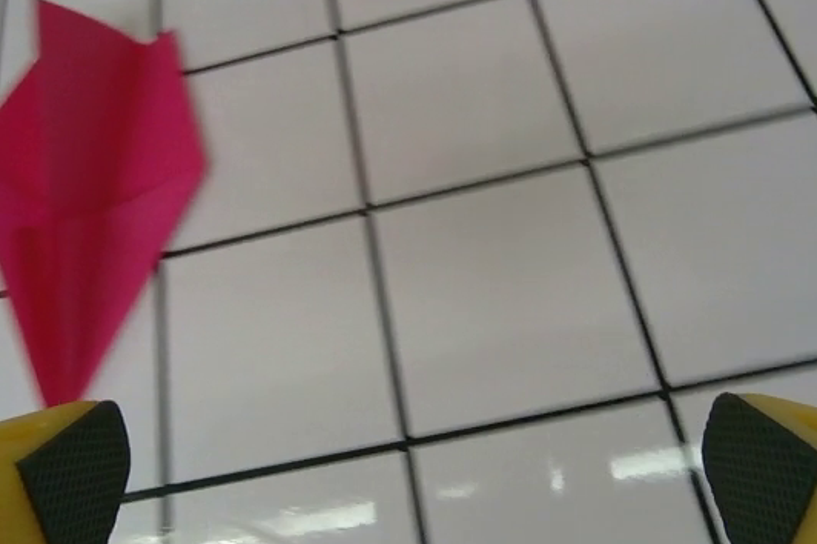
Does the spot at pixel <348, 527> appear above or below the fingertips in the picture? Below.
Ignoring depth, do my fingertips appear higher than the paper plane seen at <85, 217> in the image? No.
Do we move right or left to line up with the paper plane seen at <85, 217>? Left.
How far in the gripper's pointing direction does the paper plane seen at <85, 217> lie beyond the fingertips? Approximately 181 mm.
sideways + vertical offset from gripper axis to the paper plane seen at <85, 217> Left: 150 mm and down: 57 mm.
